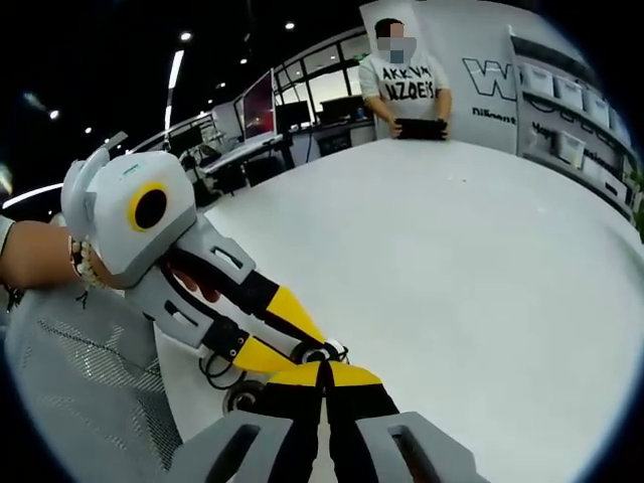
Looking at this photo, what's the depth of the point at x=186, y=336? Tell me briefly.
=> Its depth is about 9.9 centimetres.
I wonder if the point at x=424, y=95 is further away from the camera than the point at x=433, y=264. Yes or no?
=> yes
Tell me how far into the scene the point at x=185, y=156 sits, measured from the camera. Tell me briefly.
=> Depth: 269.5 centimetres.
